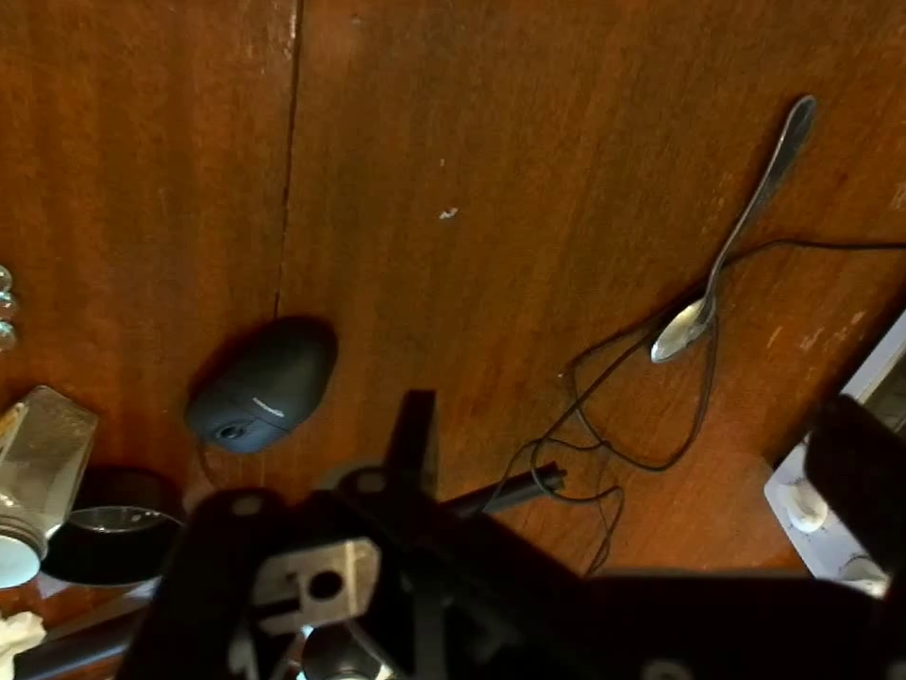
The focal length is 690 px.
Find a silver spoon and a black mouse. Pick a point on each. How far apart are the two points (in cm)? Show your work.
Silver spoon: at (688, 324), depth ~ 48.6 cm
Black mouse: at (260, 395), depth ~ 39.1 cm
Offset in the image plane ~ 27.2 cm
Depth offset = 48.6 - 39.1 = 9.5 cm
Total distance = sqrt(offset in the image plane**2 + depth offset**2) = sqrt(27.2**2 + 9.5**2) = 28.8 cm
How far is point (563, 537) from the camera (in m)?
0.627
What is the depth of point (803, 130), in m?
0.415
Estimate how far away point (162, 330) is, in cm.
40.0
